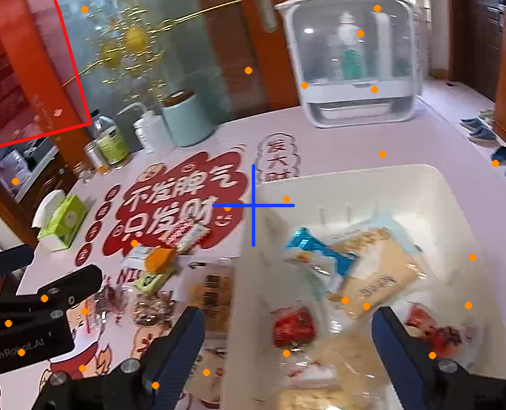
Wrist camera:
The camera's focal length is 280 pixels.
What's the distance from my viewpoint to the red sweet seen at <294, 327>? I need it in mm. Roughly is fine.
254
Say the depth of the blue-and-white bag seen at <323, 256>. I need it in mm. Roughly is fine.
277
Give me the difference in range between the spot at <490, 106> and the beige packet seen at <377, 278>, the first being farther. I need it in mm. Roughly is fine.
1486
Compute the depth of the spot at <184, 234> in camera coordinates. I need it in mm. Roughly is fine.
438
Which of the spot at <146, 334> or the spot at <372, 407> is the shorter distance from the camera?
spot at <372, 407>
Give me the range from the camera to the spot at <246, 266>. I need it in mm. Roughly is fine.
279
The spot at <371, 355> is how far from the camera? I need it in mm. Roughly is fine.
206
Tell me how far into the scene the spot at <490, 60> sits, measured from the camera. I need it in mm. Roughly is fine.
1632
